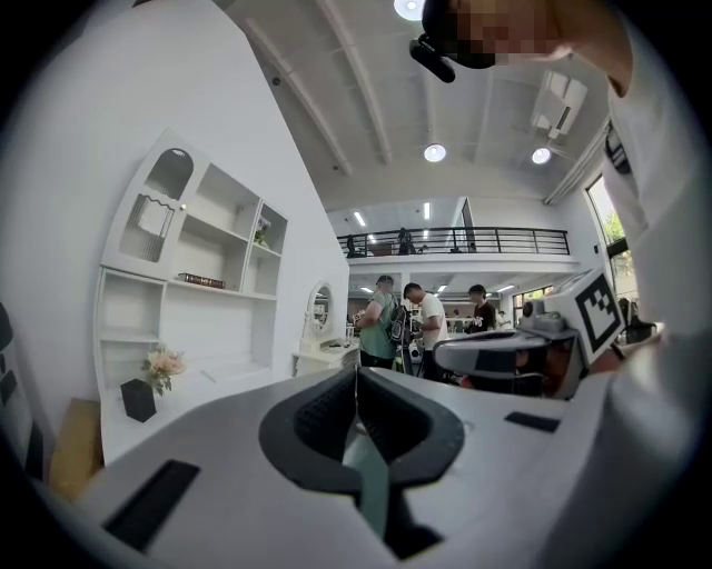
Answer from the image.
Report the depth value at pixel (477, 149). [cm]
I'd say 361 cm.
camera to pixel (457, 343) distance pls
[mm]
The camera is 140 mm from pixel (457, 343).
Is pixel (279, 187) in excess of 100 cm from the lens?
yes
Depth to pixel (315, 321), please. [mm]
Depth: 2013 mm.
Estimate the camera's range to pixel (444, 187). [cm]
Around 467 cm.
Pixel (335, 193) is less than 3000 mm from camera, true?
no
